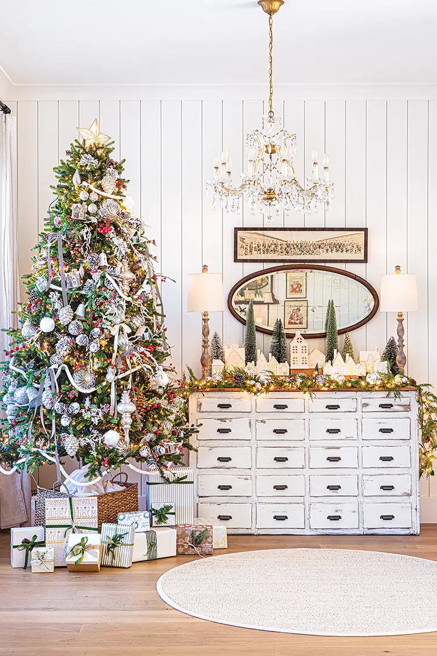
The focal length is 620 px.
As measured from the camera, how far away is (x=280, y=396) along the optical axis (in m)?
4.02

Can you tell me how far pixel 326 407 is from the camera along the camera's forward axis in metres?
4.02

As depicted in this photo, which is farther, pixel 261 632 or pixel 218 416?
pixel 218 416

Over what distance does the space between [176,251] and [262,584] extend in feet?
7.72

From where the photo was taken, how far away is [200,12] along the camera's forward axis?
3.39 meters

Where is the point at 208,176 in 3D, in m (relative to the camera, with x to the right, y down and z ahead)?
(-0.07, -1.10, 4.53)

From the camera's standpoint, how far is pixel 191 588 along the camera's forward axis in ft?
10.1

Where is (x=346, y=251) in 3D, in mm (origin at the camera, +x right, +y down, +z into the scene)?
(919, -548, 4484)

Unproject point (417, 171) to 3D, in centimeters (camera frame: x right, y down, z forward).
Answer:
(144, -113, 453)

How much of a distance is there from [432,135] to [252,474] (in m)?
2.74

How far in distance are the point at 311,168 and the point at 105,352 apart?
6.90ft

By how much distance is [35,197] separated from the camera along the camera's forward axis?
4.49 m

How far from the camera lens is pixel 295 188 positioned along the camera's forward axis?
3041mm

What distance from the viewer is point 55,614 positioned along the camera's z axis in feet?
9.15

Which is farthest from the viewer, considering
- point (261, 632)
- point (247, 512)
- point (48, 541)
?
point (247, 512)

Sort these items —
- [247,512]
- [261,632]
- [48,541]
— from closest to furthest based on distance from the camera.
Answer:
1. [261,632]
2. [48,541]
3. [247,512]

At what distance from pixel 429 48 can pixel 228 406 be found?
8.38 ft

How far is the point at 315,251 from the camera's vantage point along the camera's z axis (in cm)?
448

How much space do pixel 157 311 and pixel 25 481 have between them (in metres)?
1.52

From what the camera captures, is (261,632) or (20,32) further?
(20,32)

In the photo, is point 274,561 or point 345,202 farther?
point 345,202

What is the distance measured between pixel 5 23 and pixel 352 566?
3.56 m

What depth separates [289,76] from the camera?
4.30 metres
